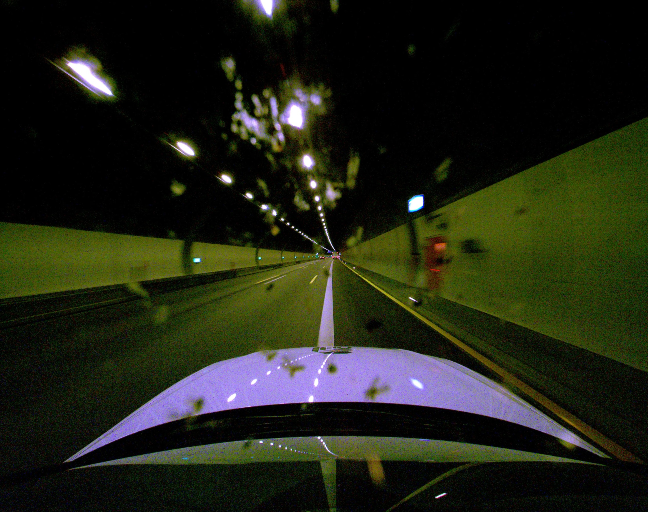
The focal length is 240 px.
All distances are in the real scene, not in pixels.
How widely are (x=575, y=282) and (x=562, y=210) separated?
1.18 meters

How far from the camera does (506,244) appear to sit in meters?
5.38

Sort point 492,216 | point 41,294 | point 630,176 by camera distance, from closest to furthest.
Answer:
1. point 630,176
2. point 492,216
3. point 41,294

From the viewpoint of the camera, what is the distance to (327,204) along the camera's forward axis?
2724 cm

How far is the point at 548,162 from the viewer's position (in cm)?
413

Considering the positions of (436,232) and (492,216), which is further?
(436,232)

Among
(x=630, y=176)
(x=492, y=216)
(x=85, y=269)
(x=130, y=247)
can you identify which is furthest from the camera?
(x=130, y=247)

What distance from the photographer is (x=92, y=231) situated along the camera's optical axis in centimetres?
1287

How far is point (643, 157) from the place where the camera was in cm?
295

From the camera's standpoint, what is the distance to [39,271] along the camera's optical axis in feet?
35.0

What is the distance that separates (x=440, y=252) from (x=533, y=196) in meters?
4.49

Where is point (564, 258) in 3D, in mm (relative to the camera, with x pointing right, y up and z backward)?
(3944, -65, -4060)

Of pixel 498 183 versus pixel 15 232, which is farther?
pixel 15 232

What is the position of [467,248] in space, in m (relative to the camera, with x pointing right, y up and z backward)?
(3.97, 0.16, -6.94)

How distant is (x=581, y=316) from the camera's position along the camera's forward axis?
3640mm

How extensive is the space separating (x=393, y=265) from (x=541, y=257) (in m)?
10.6

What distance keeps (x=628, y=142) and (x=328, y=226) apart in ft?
151

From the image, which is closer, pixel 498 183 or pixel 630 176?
pixel 630 176

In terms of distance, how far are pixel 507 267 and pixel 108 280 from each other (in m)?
18.6

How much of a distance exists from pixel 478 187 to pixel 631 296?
3676 mm

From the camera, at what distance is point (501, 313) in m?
5.22

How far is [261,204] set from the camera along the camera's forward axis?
27574 mm

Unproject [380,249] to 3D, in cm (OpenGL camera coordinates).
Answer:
(422, 37, -1981)
